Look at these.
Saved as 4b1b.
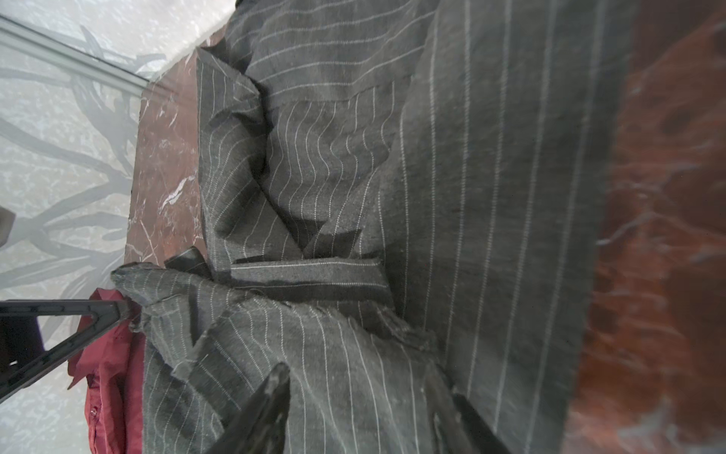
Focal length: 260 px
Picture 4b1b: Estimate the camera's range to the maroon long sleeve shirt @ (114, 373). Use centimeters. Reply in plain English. The estimated depth of the maroon long sleeve shirt @ (114, 373) from the camera is 33.4 cm.
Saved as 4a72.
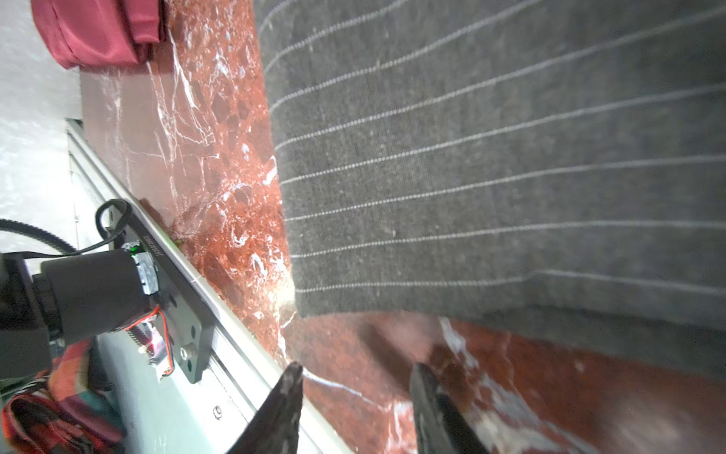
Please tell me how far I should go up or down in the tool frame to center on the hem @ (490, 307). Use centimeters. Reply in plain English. The vertical component of the hem @ (490, 307)'s offset from the gripper axis, in the wrist image, is 3.2 cm up.
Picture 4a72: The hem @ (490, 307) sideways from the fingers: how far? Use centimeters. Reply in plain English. The off-center distance of the hem @ (490, 307) from the gripper centerline is 4.4 cm to the right.
